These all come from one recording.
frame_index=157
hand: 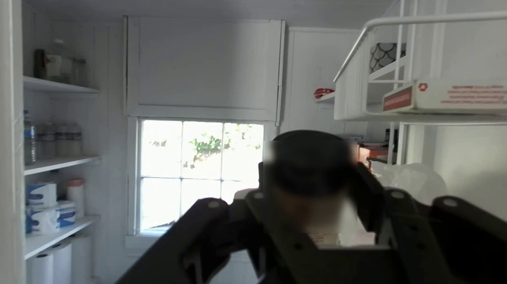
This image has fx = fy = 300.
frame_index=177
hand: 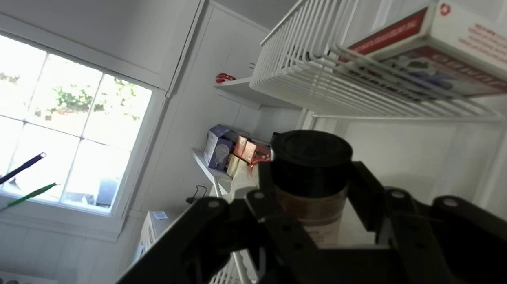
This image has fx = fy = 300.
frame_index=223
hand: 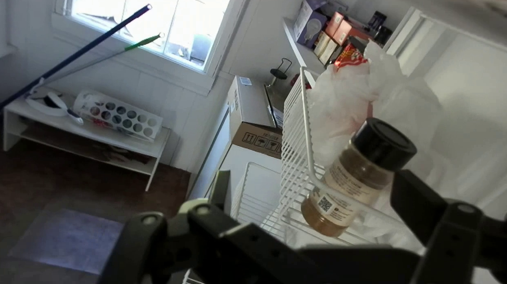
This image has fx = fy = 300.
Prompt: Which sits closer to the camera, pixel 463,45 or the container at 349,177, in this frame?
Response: The nearer one is the container at 349,177.

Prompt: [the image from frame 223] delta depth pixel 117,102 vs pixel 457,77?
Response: Just about 130.9 cm.

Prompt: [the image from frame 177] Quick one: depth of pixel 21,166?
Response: Looks like 125.6 cm.

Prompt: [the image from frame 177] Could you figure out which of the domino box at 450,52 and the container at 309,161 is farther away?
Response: Probably the container.

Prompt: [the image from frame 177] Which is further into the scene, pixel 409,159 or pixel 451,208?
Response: Pixel 409,159, by depth.

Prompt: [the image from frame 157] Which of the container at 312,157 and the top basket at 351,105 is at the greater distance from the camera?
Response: It would be the top basket.

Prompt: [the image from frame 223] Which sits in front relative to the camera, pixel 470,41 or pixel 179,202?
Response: The closer one is pixel 470,41.

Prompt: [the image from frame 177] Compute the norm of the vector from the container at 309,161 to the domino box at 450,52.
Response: My estimate is 7.7 cm.

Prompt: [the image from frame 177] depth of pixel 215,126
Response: It's about 147.3 cm away.

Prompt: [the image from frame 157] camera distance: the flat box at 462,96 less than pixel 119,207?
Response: Yes

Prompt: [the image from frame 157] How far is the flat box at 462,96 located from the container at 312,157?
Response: That's roughly 9.1 cm.

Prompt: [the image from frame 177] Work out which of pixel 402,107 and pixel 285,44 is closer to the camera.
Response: Closer: pixel 402,107

